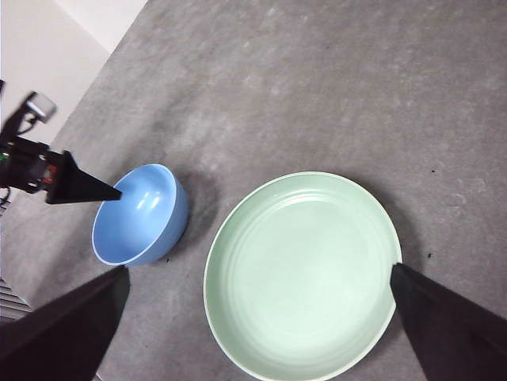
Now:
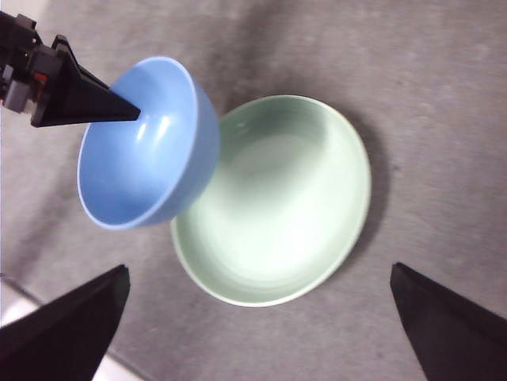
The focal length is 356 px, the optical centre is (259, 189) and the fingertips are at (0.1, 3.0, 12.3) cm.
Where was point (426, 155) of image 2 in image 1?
[460, 245]
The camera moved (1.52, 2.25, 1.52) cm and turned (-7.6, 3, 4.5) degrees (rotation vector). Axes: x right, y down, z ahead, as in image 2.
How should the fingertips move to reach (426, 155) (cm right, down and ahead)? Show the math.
Same point in image 1: (460, 245)
Lens distortion: small
Without the rotation = (460, 245) rotated by (7.6, -3, -4.5) degrees = (436, 182)
Disparity in y = 182 − 155 = 27 px
Pixels from centre = 182 − 189 = -7 px
Depth = (focal length × move down − pixels from centre × move ahead) ÷ disparity = (356 × 2.25 − (-7) × 1.52) ÷ 27 = (801 − (-10.64)) ÷ 27 = 811.64 ÷ 27 = 30.1 cm
Right of the camera = (x − centre x) × depth ÷ focal length = (426 − 259) × 30.1 ÷ 356 = 14.1 cm
Down from the camera = (y − centre y) × depth ÷ focal length = (155 − 189) × 30.1 ÷ 356 = -2.9 cm
Offset = (right, down, depth) − fingertips = (14.1, -2.9, 30.1) − (0.1, 3.0, 12.3) = (14.0, -5.9, 17.8) cm
Would the fingertips close on that exact spot? no
